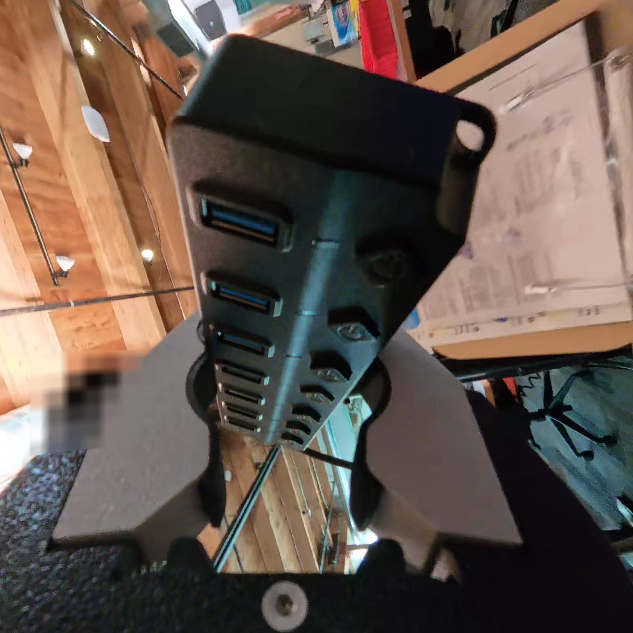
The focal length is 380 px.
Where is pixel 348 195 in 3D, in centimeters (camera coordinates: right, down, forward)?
(0.4, -1.8, 5.8)

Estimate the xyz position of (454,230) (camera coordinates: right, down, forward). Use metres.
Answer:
(0.020, -0.013, 0.060)

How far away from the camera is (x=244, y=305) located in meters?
0.085

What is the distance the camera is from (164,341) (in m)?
0.107

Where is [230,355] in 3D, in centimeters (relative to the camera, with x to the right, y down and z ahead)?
(-2.5, 1.2, 10.7)

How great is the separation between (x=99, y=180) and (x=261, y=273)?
397.6 cm

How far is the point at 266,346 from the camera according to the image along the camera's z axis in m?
0.098

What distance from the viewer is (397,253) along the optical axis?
0.205 ft

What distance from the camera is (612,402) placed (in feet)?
7.117

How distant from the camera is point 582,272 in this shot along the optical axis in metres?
0.422

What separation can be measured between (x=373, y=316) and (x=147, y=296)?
370.1 centimetres

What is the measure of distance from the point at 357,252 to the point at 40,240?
348.4 cm

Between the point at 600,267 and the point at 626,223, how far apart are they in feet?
0.143

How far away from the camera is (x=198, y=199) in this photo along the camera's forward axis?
6.3 centimetres

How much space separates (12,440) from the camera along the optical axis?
1.447 meters

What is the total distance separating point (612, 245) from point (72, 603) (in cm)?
48.8

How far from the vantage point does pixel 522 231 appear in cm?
44.8

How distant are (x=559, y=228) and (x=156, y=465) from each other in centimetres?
47.1
